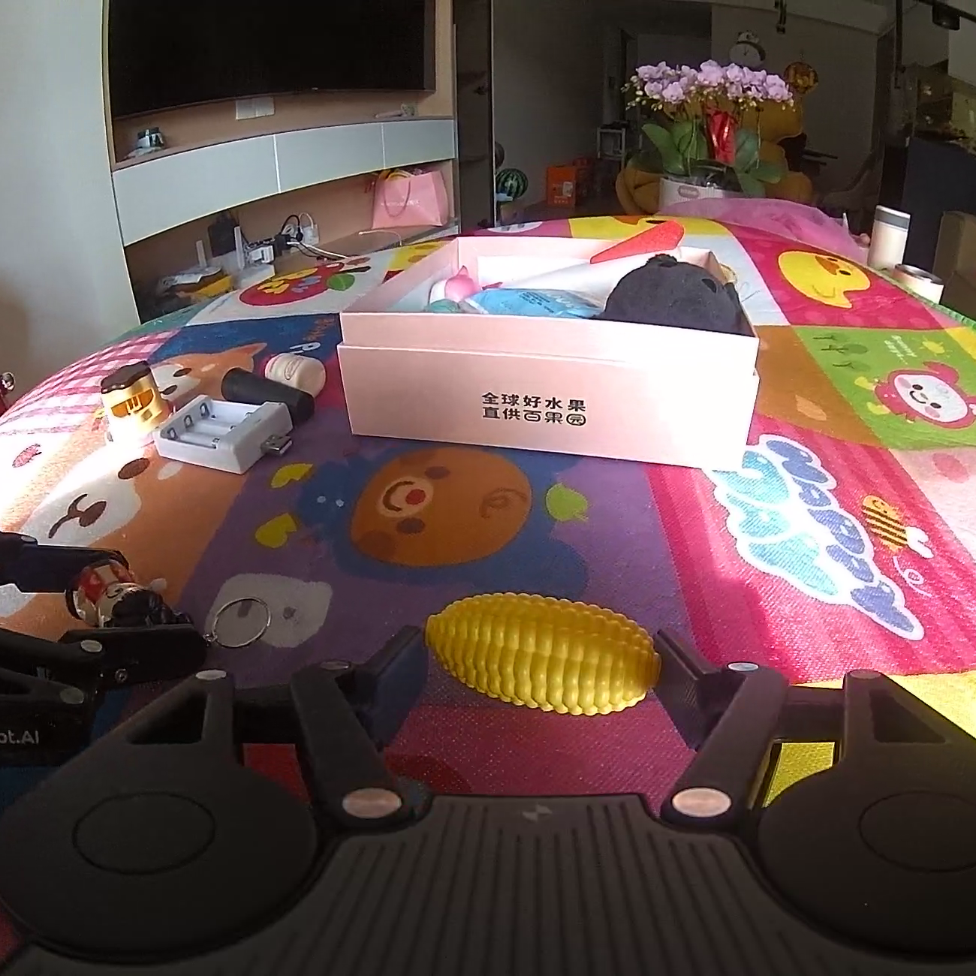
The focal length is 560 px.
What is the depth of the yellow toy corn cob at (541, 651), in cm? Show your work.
Physical span ~ 2.6 cm
Endpoints: (532, 709), (551, 597)
Span in pixels = sqrt((551 - 532)**2 + (709 - 597)**2) = 114 px
Distance = focal length * physical span / span in pixels = 560 * 2.6 / 114 = 12.8 cm
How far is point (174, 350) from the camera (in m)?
0.41
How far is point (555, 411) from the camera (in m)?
0.26
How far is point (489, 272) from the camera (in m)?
0.40
